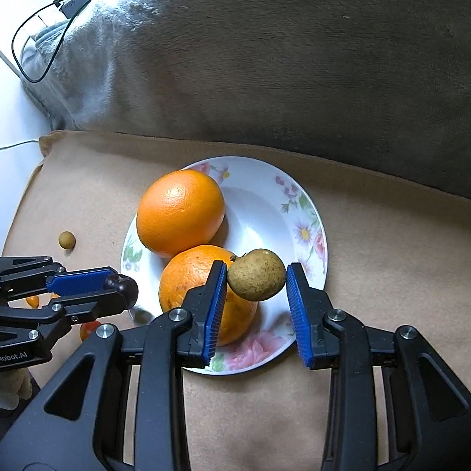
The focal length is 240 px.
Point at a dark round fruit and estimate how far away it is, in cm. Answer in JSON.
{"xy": [120, 283], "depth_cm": 14.3}
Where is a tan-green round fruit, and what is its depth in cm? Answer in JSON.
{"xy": [257, 274], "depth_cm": 11.2}
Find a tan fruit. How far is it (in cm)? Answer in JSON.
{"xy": [66, 241], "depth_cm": 25.3}
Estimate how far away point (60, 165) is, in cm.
35.7
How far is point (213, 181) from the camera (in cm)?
18.5
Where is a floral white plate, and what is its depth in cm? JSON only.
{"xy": [272, 203], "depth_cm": 19.6}
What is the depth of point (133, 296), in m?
0.15
